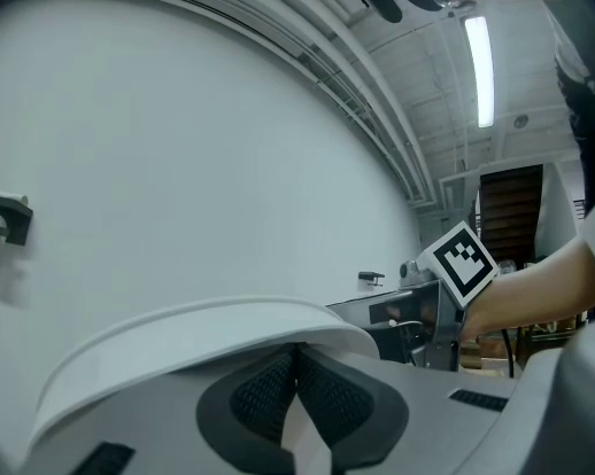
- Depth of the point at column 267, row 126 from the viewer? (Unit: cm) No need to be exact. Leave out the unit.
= 81
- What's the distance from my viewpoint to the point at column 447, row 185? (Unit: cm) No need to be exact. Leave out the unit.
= 233
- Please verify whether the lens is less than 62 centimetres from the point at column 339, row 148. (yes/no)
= no
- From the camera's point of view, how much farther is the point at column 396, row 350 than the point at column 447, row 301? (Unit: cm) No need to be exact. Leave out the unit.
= 5
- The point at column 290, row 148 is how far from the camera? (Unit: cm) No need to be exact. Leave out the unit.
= 90
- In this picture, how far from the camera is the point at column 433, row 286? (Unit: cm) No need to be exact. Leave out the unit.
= 13
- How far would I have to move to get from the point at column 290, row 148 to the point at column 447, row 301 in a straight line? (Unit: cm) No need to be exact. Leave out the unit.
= 96
